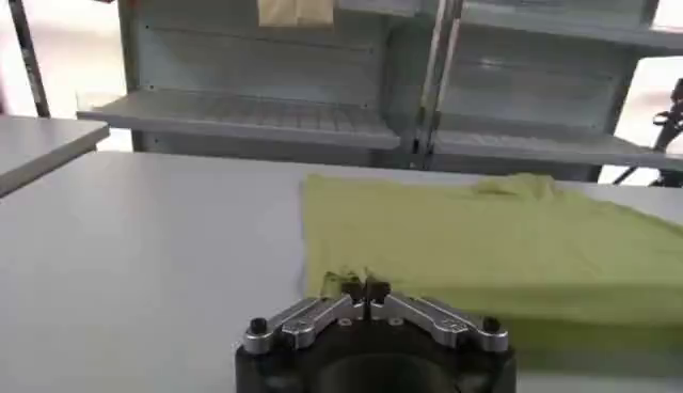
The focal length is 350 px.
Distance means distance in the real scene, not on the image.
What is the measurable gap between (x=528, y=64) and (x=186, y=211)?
4.692 ft

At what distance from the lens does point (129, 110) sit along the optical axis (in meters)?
1.015

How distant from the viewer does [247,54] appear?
1263mm

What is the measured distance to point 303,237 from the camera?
0.371 meters

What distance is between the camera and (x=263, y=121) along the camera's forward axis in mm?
1057

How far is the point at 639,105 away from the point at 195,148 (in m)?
1.825

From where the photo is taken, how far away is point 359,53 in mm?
1299

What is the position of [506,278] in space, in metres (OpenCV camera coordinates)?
(0.157, 0.074, 0.336)

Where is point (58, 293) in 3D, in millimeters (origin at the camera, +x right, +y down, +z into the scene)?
(-211, 68, 259)

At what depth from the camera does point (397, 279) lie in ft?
1.032

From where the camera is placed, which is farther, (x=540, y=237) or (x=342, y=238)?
(x=540, y=237)

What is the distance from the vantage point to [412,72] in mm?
989

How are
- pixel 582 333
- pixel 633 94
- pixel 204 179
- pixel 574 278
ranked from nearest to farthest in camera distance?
pixel 582 333 → pixel 574 278 → pixel 204 179 → pixel 633 94

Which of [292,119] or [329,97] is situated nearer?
[292,119]

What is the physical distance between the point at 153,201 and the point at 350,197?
0.238m

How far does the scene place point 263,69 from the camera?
1.291 meters

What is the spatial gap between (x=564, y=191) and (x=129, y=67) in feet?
4.454

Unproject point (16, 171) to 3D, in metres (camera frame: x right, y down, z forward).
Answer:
(-0.414, -0.038, 0.444)

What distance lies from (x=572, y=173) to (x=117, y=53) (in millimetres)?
1978

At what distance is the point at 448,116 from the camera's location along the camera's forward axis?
140.7 centimetres

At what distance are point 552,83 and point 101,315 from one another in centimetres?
162.9

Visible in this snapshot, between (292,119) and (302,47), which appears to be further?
(302,47)

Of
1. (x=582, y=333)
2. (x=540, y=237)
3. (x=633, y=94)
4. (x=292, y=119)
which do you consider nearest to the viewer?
(x=582, y=333)
